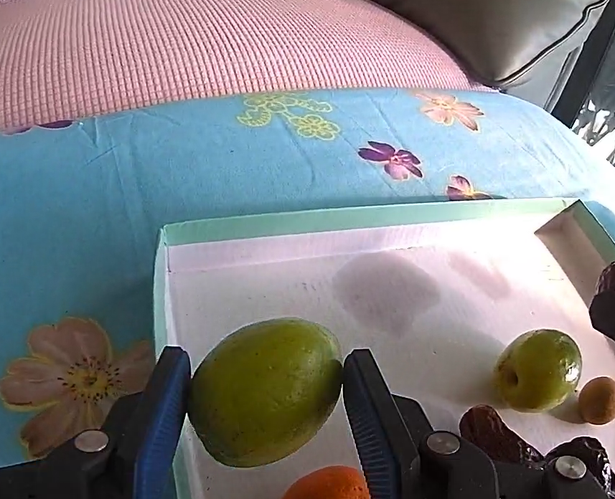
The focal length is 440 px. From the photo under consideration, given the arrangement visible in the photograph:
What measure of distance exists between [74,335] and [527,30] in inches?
24.63

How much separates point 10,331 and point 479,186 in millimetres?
320

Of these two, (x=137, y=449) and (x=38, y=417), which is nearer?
(x=137, y=449)

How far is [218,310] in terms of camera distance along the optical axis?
198mm

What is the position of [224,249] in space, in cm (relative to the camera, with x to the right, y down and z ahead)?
(-3.9, 0.0, 20.8)

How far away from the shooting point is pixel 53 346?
0.556 feet

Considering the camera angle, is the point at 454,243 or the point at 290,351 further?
the point at 454,243

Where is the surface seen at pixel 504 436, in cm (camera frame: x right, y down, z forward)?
(8.1, 7.5, 15.5)

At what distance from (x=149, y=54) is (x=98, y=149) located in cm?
16.2

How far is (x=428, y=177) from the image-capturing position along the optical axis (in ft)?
1.02

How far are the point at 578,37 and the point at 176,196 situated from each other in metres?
0.65

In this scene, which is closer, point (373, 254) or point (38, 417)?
point (38, 417)

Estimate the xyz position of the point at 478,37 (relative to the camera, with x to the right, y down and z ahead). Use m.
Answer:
(0.241, -0.287, 0.524)

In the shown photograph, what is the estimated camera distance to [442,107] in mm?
399

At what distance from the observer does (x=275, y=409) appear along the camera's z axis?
10.5 centimetres

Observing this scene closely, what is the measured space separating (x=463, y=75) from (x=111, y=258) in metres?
0.50

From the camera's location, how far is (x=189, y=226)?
192mm

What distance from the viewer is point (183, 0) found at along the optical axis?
0.47 metres

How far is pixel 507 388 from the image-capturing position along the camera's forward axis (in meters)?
0.18

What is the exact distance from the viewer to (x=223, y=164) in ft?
0.89

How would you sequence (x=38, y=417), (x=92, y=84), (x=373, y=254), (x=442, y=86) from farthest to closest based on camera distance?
(x=442, y=86) → (x=92, y=84) → (x=373, y=254) → (x=38, y=417)

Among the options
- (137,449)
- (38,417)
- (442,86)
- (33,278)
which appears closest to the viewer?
(137,449)

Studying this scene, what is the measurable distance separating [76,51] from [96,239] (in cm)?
25.7
